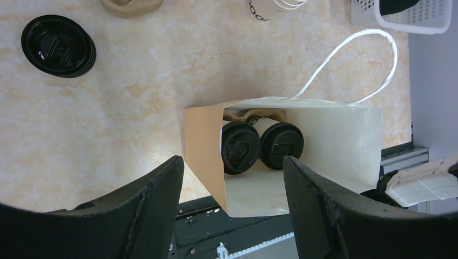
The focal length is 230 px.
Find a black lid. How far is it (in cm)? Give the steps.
Location: (58, 44)
Edge pixels: (49, 73), (68, 18)
Span in the image = sqrt((68 - 49)**2 + (73 - 18)**2) = 58 px
Real span ~ 9.0 cm
Distance = focal length * real span / span in the image = 230 * 9.0 / 58 = 35.7 cm
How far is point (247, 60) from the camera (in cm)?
52.0
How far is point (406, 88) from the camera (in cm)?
71.1
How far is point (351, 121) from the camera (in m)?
0.339
